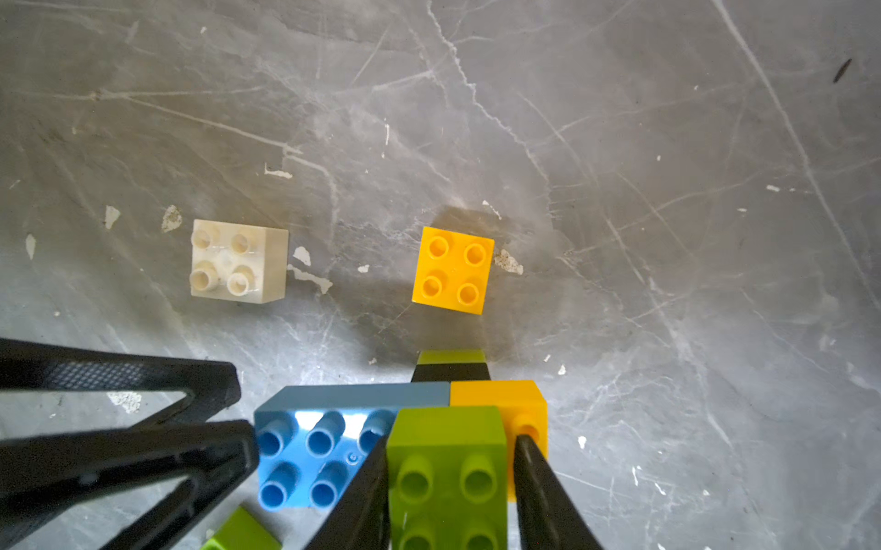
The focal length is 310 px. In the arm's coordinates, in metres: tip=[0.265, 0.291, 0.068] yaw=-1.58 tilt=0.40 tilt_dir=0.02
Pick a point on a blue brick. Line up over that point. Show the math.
Blue brick: pixel (319, 426)
Spot straight below the gripper: (454, 450)
Error right in the picture: about -0.043 m
Error up in the picture: about 0.006 m
Picture right, in the arm's axes = (cos(yaw), sin(yaw)) = (cos(-1.58), sin(-1.58)) = (-0.009, -1.000)
Picture up, in the arm's axes = (-sin(yaw), cos(yaw)) = (1.000, -0.009)
Move = error right * picture right + error up * picture up = -0.043 * (-0.009, -1.000) + 0.006 * (1.000, -0.009) = (0.006, 0.043) m
Goal = tip + move = (0.265, 0.291) + (0.006, 0.043) = (0.271, 0.334) m
Distance to move = sqrt(0.006^2 + 0.043^2) = 0.043 m
Lined up already (within 0.02 m)? 0.043 >= 0.02, so no
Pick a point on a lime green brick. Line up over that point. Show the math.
Lime green brick: pixel (448, 445)
Spot straight below the gripper: (454, 450)
Error right in the picture: about -0.001 m
Error up in the picture: about 0.012 m
Picture right, in the arm's axes = (cos(yaw), sin(yaw)) = (cos(-1.58), sin(-1.58)) = (-0.009, -1.000)
Picture up, in the arm's axes = (-sin(yaw), cos(yaw)) = (1.000, -0.009)
Move = error right * picture right + error up * picture up = -0.001 * (-0.009, -1.000) + 0.012 * (1.000, -0.009) = (0.012, 0.001) m
Goal = tip + move = (0.265, 0.291) + (0.012, 0.001) = (0.277, 0.292) m
Distance to move = sqrt(0.012^2 + 0.001^2) = 0.012 m
Lined up already (within 0.02 m)? 0.012 < 0.02, so yes
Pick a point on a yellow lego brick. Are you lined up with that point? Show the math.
Yellow lego brick: pixel (454, 255)
Spot straight below the gripper: (454, 450)
Error right in the picture: about -0.001 m
Error up in the picture: about 0.057 m
Picture right, in the arm's axes = (cos(yaw), sin(yaw)) = (cos(-1.58), sin(-1.58)) = (-0.009, -1.000)
Picture up, in the arm's axes = (-sin(yaw), cos(yaw)) = (1.000, -0.009)
Move = error right * picture right + error up * picture up = -0.001 * (-0.009, -1.000) + 0.057 * (1.000, -0.009) = (0.057, 0.000) m
Goal = tip + move = (0.265, 0.291) + (0.057, 0.000) = (0.322, 0.291) m
Distance to move = sqrt(0.057^2 + 0.000^2) = 0.057 m
Lined up (within 0.02 m)? 0.057 >= 0.02, so no
